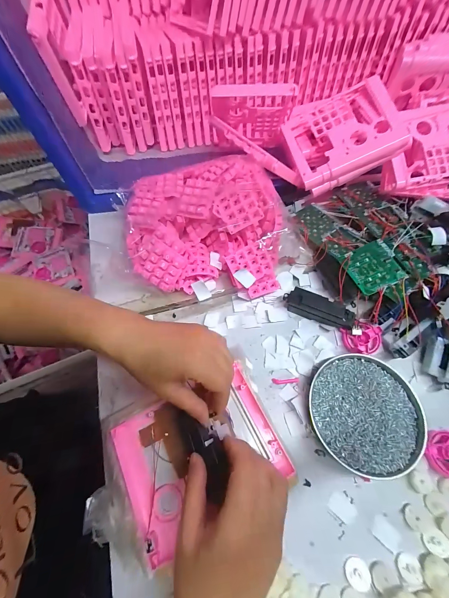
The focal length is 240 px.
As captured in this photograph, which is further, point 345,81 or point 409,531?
point 345,81

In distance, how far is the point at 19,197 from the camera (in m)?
0.972

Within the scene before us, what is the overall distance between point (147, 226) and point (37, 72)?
26.3cm

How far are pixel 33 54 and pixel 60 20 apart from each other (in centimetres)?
14.1

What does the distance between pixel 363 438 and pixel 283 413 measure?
94mm

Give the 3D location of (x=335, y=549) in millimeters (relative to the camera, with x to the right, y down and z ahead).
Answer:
(119, 269, 261)

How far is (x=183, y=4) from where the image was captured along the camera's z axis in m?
0.408

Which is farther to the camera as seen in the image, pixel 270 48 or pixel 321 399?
pixel 270 48

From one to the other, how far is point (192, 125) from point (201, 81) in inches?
3.07

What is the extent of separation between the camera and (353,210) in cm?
42.4

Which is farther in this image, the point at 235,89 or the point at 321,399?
the point at 235,89

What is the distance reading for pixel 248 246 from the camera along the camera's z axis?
352 mm

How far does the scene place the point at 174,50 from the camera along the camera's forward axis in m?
0.416

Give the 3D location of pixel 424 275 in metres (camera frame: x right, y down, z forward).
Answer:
(0.286, -0.033, 0.348)

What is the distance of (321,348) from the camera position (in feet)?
1.165

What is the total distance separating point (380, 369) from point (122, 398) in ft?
1.142

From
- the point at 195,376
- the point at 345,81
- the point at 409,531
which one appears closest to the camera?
the point at 195,376

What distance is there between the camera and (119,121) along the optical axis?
47.3 cm

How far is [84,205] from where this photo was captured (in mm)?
468

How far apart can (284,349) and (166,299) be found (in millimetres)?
192

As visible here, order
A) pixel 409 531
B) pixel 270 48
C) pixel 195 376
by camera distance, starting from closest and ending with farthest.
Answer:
pixel 195 376 < pixel 409 531 < pixel 270 48

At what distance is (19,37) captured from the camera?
1.013 feet

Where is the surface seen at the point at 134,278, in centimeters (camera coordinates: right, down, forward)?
(-14.6, -3.4, 39.4)
